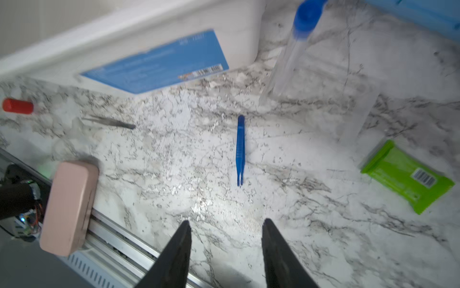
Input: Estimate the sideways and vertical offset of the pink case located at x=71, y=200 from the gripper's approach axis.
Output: 28.7 centimetres to the left, 15.0 centimetres down
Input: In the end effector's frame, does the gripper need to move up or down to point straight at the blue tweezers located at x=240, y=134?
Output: down
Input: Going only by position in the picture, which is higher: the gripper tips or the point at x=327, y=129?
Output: the point at x=327, y=129
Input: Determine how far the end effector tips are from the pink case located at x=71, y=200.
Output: 36.3 centimetres
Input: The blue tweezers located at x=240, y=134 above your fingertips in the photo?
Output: yes
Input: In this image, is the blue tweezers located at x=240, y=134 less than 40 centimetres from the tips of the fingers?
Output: yes
